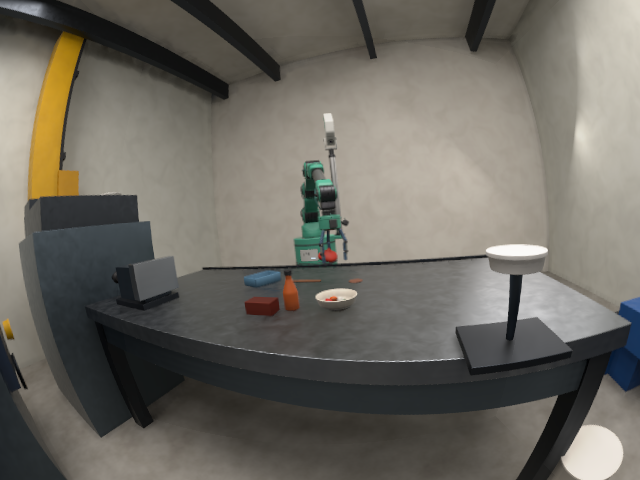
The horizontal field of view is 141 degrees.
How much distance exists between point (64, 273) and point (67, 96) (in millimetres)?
2499

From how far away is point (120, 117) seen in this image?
2.77 m

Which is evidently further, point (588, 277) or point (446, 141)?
point (446, 141)

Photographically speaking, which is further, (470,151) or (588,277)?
(470,151)

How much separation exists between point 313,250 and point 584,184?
3.55 m

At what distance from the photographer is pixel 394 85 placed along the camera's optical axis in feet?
12.13

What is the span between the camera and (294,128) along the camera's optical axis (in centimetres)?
431.6

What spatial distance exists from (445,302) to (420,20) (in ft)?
14.49

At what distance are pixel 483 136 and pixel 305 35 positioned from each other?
3322 mm

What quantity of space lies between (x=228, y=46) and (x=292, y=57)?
1231 millimetres

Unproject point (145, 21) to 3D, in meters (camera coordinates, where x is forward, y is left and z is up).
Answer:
(2.108, 2.426, 3.038)

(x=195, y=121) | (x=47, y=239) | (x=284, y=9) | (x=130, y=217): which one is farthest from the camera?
(x=195, y=121)

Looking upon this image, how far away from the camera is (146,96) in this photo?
125.33 inches

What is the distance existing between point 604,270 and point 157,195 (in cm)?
638.0

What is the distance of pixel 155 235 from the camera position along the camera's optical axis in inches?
139.55

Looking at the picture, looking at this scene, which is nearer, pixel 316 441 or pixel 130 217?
pixel 316 441

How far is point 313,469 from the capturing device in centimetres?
91.7

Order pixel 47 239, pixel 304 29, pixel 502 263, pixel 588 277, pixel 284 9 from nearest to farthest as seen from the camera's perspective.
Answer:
pixel 502 263, pixel 47 239, pixel 588 277, pixel 284 9, pixel 304 29

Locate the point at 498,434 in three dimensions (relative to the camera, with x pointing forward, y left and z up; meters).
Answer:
(0.863, -0.938, -1.022)

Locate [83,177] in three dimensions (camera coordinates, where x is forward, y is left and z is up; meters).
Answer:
(2.310, 3.056, 0.808)

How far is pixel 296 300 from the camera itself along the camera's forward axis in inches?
36.75

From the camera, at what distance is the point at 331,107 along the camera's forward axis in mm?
4071

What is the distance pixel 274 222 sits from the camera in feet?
15.19
